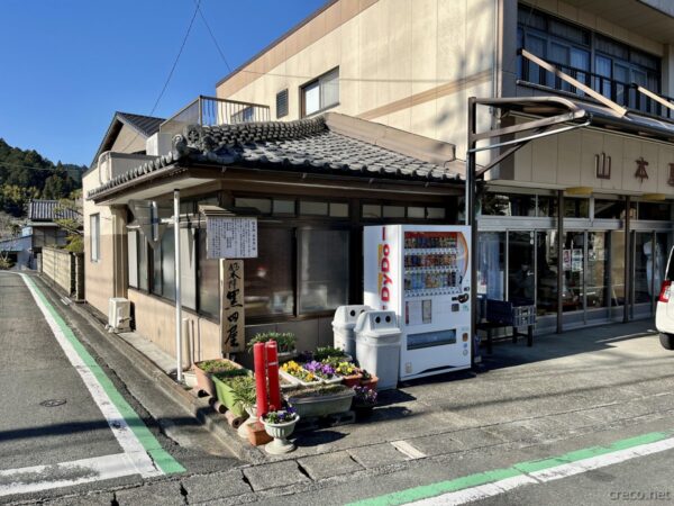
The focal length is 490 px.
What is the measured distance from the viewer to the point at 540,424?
5.57 metres

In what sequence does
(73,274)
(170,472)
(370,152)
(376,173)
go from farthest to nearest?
(73,274), (370,152), (376,173), (170,472)

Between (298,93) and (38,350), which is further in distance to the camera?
(298,93)

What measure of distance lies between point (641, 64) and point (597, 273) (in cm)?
532

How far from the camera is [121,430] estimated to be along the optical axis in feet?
18.0

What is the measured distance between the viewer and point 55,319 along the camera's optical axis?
1290cm

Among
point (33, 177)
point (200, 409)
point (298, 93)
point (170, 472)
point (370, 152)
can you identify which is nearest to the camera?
point (170, 472)

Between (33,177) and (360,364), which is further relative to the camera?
(33,177)

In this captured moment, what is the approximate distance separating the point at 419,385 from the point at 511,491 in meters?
2.91

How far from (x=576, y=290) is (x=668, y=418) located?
6209mm

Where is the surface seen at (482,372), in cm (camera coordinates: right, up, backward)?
(226, -186, -764)

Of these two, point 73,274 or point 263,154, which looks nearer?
point 263,154

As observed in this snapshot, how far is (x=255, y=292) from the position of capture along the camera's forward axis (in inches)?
279

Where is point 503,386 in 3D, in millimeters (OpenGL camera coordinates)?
(2367, -1889, -6969)

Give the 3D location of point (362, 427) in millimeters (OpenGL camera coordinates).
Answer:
(278, -1921, -5402)

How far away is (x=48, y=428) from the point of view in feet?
17.9

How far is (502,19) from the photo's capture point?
8281mm

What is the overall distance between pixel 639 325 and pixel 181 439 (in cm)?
1128

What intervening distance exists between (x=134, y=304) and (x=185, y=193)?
4527mm

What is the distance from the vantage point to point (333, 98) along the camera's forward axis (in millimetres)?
13320

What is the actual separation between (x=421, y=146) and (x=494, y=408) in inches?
210

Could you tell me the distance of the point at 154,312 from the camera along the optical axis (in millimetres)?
9914

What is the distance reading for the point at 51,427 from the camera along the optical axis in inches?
217
